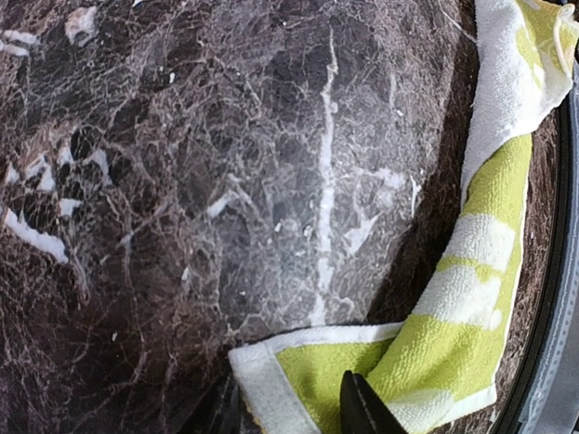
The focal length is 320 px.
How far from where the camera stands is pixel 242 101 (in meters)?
0.104

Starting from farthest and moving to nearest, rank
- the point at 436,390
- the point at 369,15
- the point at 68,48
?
1. the point at 369,15
2. the point at 436,390
3. the point at 68,48

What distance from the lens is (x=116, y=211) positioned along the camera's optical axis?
3.44 inches

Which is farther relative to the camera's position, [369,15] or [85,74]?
[369,15]

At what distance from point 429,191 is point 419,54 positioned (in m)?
0.072

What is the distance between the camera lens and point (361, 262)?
0.405ft

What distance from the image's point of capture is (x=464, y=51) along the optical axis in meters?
0.159

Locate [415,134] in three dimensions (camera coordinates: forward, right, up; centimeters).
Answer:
(13.7, 5.9, 3.8)

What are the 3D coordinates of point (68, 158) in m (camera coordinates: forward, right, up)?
(0.081, -0.068, 0.018)

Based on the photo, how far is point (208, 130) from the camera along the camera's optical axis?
0.099 meters

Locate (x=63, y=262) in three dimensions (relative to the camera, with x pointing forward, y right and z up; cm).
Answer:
(8.0, -6.9, -1.4)

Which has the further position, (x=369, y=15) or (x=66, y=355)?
(x=369, y=15)

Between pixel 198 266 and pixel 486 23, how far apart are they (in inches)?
8.70

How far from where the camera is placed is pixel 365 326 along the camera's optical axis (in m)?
0.120

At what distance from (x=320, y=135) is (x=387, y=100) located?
0.040 metres

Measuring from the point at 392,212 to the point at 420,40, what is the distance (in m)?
0.096

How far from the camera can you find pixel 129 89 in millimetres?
88

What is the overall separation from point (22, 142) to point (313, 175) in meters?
0.101

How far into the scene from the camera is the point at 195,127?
0.097 metres

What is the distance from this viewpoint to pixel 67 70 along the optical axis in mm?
79

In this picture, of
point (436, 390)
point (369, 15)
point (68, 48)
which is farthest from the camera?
point (369, 15)

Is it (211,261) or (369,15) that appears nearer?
(211,261)
